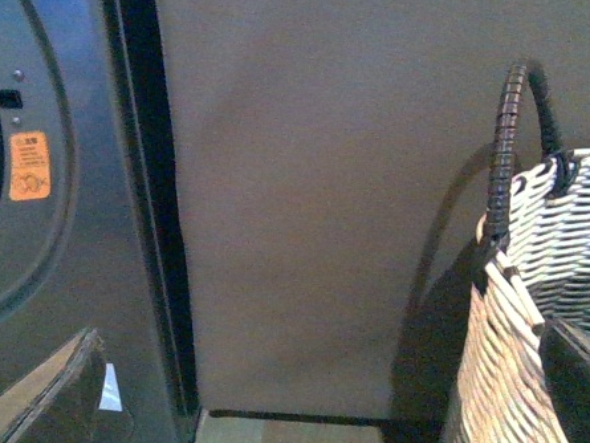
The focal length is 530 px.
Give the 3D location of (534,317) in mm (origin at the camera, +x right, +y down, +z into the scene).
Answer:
(113, 45, 254)

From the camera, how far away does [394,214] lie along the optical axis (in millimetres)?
377

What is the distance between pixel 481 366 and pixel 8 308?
0.38 meters

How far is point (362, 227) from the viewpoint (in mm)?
385

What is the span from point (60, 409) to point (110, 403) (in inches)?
18.43

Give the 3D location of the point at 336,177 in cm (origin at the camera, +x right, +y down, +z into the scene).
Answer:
(2.8, -3.1, 36.4)

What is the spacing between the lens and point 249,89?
336 mm

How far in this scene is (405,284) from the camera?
16.20 inches

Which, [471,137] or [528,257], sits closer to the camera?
[471,137]

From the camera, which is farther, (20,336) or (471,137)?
(20,336)

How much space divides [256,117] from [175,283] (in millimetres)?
182

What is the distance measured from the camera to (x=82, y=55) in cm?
31.5

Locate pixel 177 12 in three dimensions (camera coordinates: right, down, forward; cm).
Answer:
(-7.2, -12.7, 31.4)

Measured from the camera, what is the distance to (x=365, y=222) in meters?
0.38

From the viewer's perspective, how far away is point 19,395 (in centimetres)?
7.6

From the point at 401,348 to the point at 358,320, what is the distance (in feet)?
0.16

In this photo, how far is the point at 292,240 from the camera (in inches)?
15.70

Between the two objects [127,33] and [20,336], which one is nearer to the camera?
[127,33]

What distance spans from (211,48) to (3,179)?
18.8cm

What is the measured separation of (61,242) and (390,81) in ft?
0.89

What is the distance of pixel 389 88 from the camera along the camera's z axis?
1.074ft
